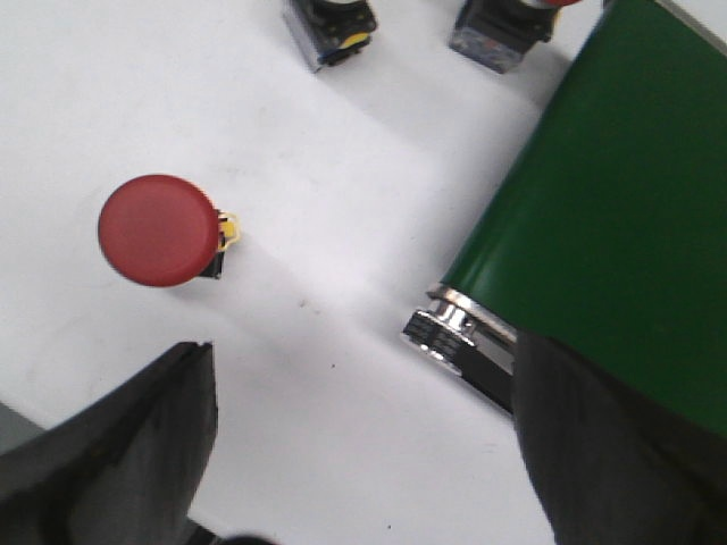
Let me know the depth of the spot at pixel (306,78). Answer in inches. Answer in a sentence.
The depth of the spot at pixel (306,78) is 10.9 inches.
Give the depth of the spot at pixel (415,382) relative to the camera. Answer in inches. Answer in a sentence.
Measured from the camera, the spot at pixel (415,382) is 10.8 inches away.
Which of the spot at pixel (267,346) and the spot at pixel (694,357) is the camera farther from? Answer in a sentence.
Between the spot at pixel (267,346) and the spot at pixel (694,357), the more distant from the lens is the spot at pixel (267,346).
